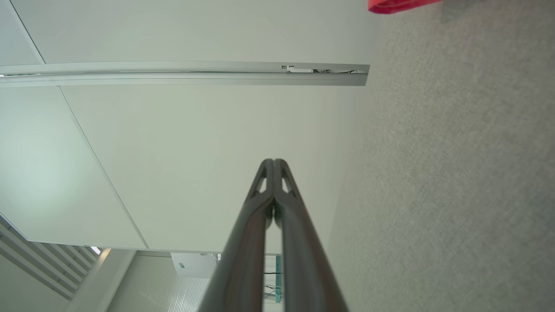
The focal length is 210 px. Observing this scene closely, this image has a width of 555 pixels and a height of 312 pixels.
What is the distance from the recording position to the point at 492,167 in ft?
0.421

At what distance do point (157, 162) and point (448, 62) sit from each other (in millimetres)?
964

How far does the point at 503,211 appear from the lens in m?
0.121

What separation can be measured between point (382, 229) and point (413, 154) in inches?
4.47

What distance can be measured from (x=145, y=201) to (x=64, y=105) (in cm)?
51.8

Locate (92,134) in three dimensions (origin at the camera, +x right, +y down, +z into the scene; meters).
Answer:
(-0.730, -0.071, 0.808)

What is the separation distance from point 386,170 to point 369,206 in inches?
3.09

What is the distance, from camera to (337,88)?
0.669 meters

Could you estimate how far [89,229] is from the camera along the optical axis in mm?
1167

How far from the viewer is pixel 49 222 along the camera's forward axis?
114.3cm

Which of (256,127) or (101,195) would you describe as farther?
(101,195)

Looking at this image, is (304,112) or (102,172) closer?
(304,112)

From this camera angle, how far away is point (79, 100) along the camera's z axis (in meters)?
0.724

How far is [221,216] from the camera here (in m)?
1.064

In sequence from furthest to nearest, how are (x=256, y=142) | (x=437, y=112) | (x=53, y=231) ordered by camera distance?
(x=53, y=231) > (x=256, y=142) > (x=437, y=112)

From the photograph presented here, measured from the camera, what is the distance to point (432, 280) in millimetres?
177

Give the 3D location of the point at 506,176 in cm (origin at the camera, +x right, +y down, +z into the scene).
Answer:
(13.5, 1.4, 11.9)

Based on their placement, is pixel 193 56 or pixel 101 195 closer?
pixel 193 56

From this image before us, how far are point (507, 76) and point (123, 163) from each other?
1.108 meters

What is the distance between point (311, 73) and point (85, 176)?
107.1 cm

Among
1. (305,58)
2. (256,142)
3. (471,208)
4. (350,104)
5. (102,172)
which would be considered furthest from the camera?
(102,172)

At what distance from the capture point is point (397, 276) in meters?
0.231

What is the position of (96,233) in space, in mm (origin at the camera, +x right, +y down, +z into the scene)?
(-1054, 469, 1186)
